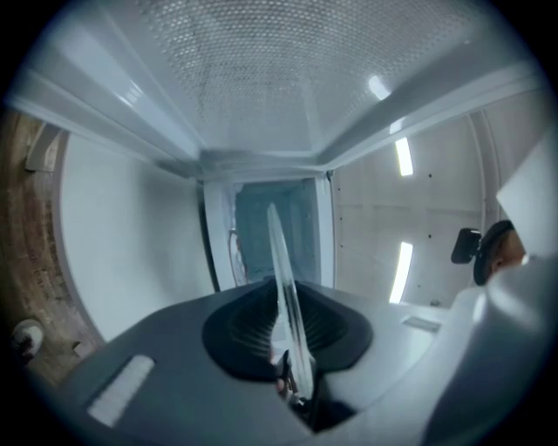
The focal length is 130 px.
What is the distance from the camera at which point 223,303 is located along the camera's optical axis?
0.065 m

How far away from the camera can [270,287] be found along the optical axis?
0.317 ft

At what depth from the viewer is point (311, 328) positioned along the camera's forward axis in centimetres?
8.2

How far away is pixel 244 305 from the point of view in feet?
0.226

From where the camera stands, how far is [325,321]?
6.7cm

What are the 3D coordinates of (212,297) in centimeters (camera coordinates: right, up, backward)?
(-4.1, -4.9, -7.0)

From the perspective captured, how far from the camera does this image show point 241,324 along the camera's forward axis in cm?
6.4

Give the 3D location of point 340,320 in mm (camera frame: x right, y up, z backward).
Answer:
(33, -53, -55)

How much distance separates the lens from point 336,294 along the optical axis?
0.075 meters

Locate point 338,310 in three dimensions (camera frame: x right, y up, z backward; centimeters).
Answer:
(3.3, -5.0, -5.9)

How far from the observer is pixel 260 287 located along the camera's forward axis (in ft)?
0.310
